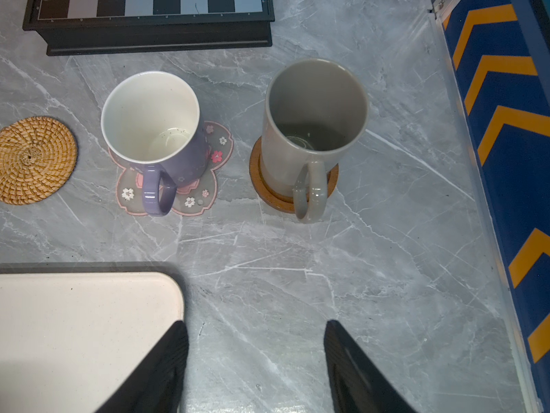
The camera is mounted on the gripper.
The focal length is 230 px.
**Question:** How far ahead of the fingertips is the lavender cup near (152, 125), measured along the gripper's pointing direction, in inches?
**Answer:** About 8.4 inches.

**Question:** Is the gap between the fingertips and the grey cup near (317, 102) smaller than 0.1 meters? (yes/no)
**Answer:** No.

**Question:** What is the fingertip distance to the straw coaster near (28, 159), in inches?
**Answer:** About 13.6 inches.

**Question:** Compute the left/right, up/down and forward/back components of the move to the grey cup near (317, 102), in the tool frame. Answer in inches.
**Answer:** Right: 2.5 inches, up: 2.6 inches, forward: 7.0 inches.

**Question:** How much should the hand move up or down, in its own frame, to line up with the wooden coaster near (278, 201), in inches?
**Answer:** Down: 1.5 inches.

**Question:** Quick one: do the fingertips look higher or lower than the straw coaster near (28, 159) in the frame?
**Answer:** Lower.

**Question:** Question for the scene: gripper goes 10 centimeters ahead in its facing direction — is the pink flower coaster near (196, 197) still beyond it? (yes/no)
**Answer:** Yes.

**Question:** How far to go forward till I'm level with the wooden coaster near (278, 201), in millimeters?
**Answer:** About 182 millimeters.

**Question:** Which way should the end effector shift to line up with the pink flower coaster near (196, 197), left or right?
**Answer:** Left.

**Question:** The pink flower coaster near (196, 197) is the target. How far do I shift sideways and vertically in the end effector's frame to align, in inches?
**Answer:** Left: 2.7 inches, down: 1.4 inches.

